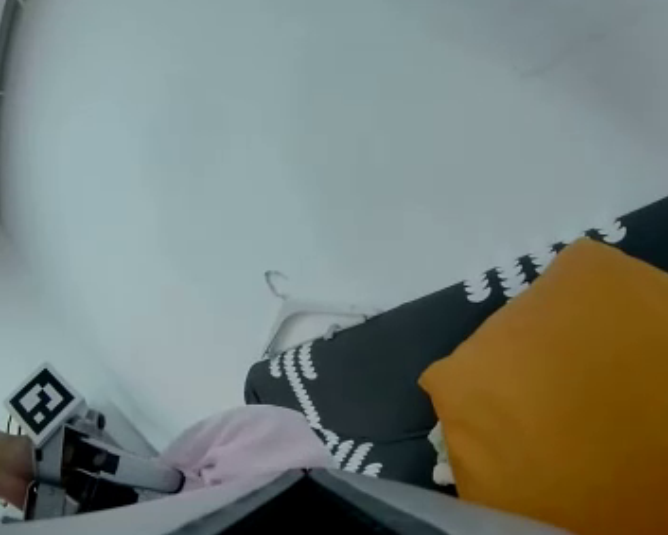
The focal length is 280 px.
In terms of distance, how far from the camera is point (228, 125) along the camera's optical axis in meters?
0.64

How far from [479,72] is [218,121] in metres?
0.56

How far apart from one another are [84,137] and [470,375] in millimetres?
1350

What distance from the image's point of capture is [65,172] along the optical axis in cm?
91.6

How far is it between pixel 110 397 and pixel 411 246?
82.33 inches

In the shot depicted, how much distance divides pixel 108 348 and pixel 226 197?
1.24 meters

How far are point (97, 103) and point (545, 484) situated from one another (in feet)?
4.47

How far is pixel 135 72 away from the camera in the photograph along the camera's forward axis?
65.9 centimetres

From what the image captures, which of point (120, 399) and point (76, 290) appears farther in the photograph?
point (120, 399)

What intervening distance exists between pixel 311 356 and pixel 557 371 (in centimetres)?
59.6

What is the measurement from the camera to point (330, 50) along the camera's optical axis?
19.92 inches

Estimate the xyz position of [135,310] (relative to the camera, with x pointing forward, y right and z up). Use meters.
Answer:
(1.027, -0.830, -0.159)

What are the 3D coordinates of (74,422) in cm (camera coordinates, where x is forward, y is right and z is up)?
(18.6, -25.1, -14.1)

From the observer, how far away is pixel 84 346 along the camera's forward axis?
4.594ft

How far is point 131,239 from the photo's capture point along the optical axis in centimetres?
89.3

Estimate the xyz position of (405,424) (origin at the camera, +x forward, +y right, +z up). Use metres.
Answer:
(0.617, 0.181, -0.374)

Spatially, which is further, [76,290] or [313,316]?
[76,290]

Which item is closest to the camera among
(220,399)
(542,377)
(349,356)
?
(542,377)

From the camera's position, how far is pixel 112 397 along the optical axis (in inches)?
58.41

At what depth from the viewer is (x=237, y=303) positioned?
0.83 metres

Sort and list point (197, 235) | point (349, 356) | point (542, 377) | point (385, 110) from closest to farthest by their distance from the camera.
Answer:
point (542, 377) < point (385, 110) < point (349, 356) < point (197, 235)

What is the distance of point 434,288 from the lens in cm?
60.8

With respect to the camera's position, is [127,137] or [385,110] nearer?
[385,110]
